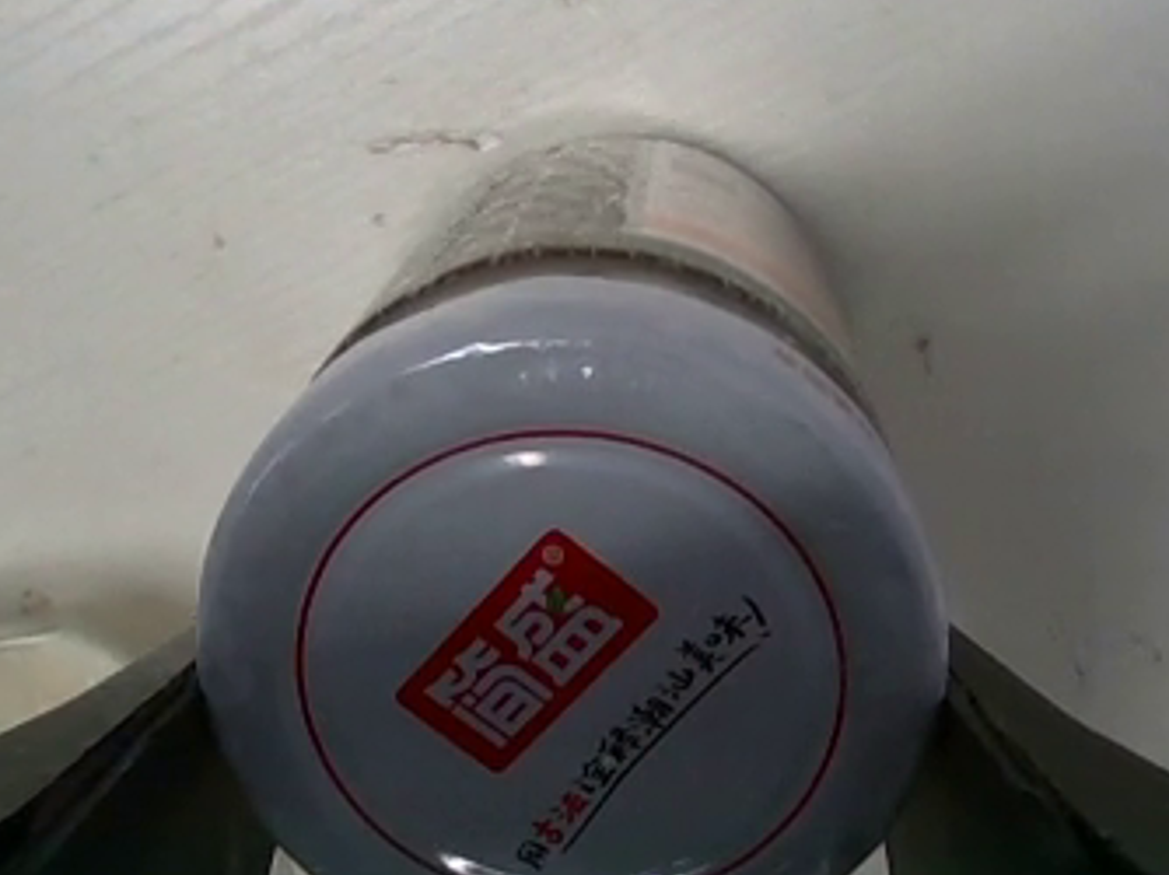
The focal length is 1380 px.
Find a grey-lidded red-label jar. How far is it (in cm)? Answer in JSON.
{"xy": [579, 628], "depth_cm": 10.7}
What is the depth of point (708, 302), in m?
0.11
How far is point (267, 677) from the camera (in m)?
0.11
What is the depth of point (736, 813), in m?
0.11
